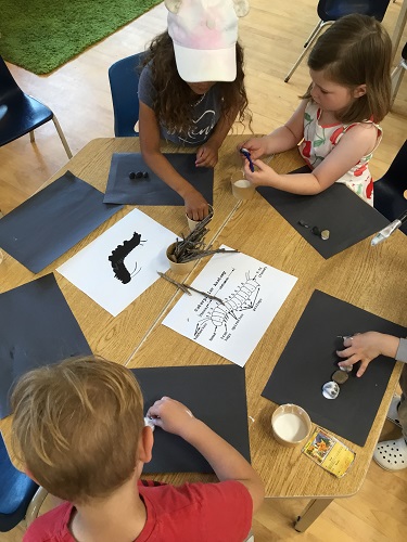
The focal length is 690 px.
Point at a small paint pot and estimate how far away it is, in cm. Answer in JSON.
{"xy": [290, 425], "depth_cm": 147.4}
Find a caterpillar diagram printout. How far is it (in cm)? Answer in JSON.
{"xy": [236, 308], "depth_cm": 164.5}
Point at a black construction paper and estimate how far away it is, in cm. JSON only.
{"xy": [327, 215], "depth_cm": 181.9}
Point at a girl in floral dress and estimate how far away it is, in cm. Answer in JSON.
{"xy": [334, 112], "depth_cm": 187.0}
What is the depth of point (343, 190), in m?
1.876
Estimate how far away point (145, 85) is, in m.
1.895
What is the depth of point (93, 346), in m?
1.592
